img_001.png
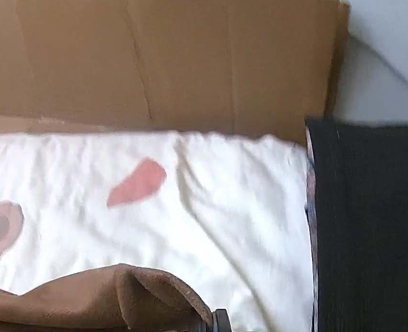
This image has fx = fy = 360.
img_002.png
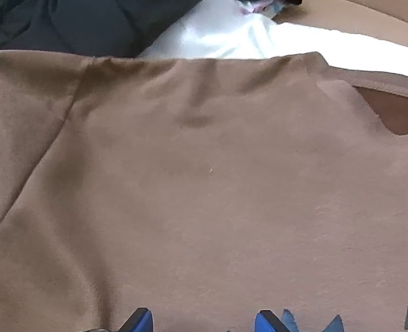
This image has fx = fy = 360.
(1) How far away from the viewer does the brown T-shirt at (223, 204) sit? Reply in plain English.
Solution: From the viewpoint of this photo, the brown T-shirt at (223, 204) is 20.8 centimetres away.
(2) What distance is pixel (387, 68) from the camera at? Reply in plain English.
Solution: From where the picture was taken, pixel (387, 68) is about 27.1 centimetres away.
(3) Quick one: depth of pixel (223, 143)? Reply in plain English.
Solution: The camera sees pixel (223, 143) at a depth of 23.9 centimetres.
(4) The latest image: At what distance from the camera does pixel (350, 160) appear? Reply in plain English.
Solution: Relative to the camera, pixel (350, 160) sits at a depth of 21.2 centimetres.
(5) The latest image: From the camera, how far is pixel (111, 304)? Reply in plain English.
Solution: In camera coordinates, pixel (111, 304) has a depth of 17.5 centimetres.
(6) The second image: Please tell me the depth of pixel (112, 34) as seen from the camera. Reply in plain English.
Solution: The distance from the camera to pixel (112, 34) is 28.6 centimetres.
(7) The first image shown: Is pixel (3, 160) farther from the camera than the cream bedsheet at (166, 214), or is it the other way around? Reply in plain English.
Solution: Comparing the cream bedsheet at (166, 214) and pixel (3, 160), the more distant object is pixel (3, 160).
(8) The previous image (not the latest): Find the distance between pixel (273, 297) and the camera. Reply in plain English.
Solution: Pixel (273, 297) lies at roughly 28.1 centimetres from the camera.
